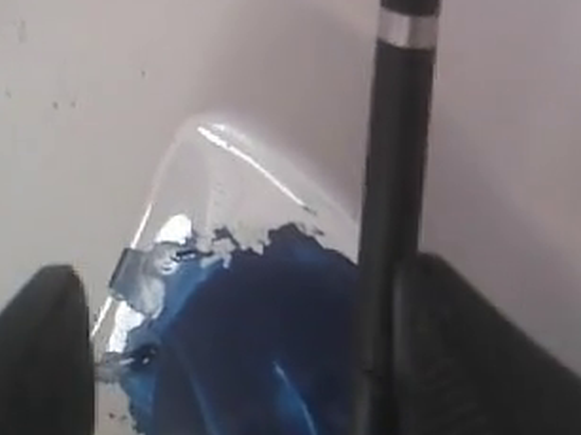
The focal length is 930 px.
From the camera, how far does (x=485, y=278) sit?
0.200 meters

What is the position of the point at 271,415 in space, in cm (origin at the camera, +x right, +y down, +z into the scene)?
(-0.5, 5.0, 25.0)

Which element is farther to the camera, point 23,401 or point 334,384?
point 334,384

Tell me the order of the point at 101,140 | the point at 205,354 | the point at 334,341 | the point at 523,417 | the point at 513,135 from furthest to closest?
1. the point at 101,140
2. the point at 205,354
3. the point at 334,341
4. the point at 513,135
5. the point at 523,417

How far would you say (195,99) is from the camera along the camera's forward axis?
273 millimetres

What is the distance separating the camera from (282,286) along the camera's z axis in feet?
0.771

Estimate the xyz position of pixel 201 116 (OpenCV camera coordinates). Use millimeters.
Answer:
(-26, -29, 270)

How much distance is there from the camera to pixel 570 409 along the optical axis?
0.085 m

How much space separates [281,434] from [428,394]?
161 mm

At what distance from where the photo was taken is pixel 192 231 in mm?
264

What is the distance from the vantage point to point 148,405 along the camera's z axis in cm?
30.7

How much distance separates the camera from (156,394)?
0.300 m

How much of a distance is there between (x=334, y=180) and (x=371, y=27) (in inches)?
1.57

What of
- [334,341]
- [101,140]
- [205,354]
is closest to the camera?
[334,341]

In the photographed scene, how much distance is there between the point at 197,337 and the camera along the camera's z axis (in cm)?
26.9

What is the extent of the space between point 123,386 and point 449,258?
0.153m

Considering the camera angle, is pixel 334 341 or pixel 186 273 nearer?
pixel 334 341

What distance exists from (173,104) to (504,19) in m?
0.131

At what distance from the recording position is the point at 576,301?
0.183 m

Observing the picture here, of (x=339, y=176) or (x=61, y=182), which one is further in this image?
(x=61, y=182)

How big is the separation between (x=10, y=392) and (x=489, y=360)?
0.045m

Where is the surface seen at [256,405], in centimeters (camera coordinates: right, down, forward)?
(-0.9, 4.9, 25.4)

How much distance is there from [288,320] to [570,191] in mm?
84
